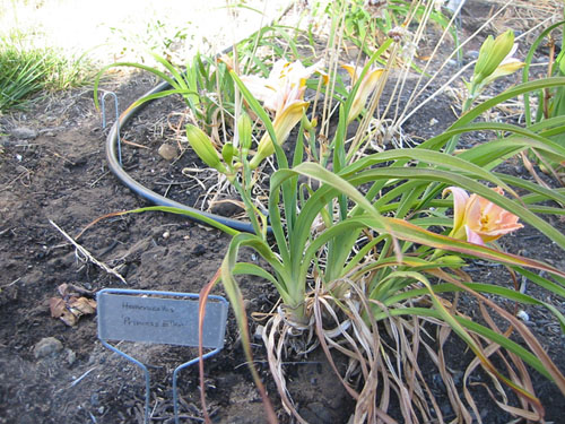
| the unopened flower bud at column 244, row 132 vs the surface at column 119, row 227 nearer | The unopened flower bud at column 244, row 132. |
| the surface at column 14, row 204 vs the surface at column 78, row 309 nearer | The surface at column 78, row 309. |
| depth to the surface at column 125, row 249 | 115.8 cm. |
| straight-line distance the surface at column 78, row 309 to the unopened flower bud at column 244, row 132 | 38.9 cm. |
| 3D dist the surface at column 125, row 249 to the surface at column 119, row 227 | 6.4 cm. |
